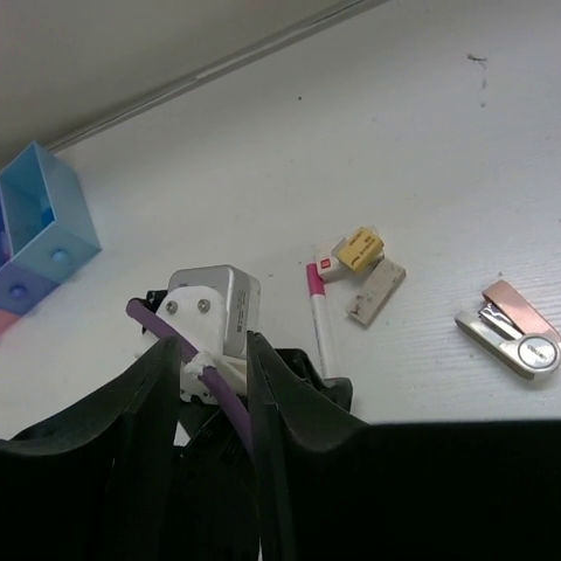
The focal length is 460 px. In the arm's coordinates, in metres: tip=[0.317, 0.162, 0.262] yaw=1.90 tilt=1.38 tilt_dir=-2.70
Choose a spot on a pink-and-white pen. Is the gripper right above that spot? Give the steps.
Pink-and-white pen: pixel (324, 336)
Where the gripper would land: (390, 439)
Error right in the picture ≈ -0.037 m
Error up in the picture ≈ 0.084 m
Picture right, in the arm's axes = (cos(yaw), sin(yaw)) = (cos(1.90), sin(1.90)) = (-0.323, 0.946)
Picture up, in the arm's axes = (-sin(yaw), cos(yaw)) = (-0.946, -0.323)
Move = error right * picture right + error up * picture up = -0.037 * (-0.323, 0.946) + 0.084 * (-0.946, -0.323) = (-0.068, -0.062) m
Target = tip + move = (0.317, 0.162) + (-0.068, -0.062) = (0.249, 0.100) m
Length of the move = sqrt((-0.068)^2 + (-0.062)^2) = 0.092 m
Lined up (within 0.02 m)? 0.092 >= 0.02, so no
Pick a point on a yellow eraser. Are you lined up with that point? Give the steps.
Yellow eraser: pixel (365, 244)
Where the gripper would land: (390, 439)
Error right in the picture ≈ 0.013 m (measured parallel to the ground, though from here the point appears left of the landing spot)
Error up in the picture ≈ 0.143 m
Picture right, in the arm's axes = (cos(yaw), sin(yaw)) = (cos(1.90), sin(1.90)) = (-0.323, 0.946)
Picture up, in the arm's axes = (-sin(yaw), cos(yaw)) = (-0.946, -0.323)
Move = error right * picture right + error up * picture up = 0.013 * (-0.323, 0.946) + 0.143 * (-0.946, -0.323) = (-0.139, -0.034) m
Target = tip + move = (0.317, 0.162) + (-0.139, -0.034) = (0.178, 0.128) m
Length of the move = sqrt((-0.139)^2 + (-0.034)^2) = 0.143 m
Lined up (within 0.02 m)? 0.143 >= 0.02, so no
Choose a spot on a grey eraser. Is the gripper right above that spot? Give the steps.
Grey eraser: pixel (388, 275)
Where the gripper would land: (390, 439)
Error right in the picture ≈ 0.022 m
Error up in the picture ≈ 0.121 m
Picture right, in the arm's axes = (cos(yaw), sin(yaw)) = (cos(1.90), sin(1.90)) = (-0.323, 0.946)
Picture up, in the arm's axes = (-sin(yaw), cos(yaw)) = (-0.946, -0.323)
Move = error right * picture right + error up * picture up = 0.022 * (-0.323, 0.946) + 0.121 * (-0.946, -0.323) = (-0.122, -0.018) m
Target = tip + move = (0.317, 0.162) + (-0.122, -0.018) = (0.195, 0.144) m
Length of the move = sqrt((-0.122)^2 + (-0.018)^2) = 0.123 m
Lined up (within 0.02 m)? 0.123 >= 0.02, so no
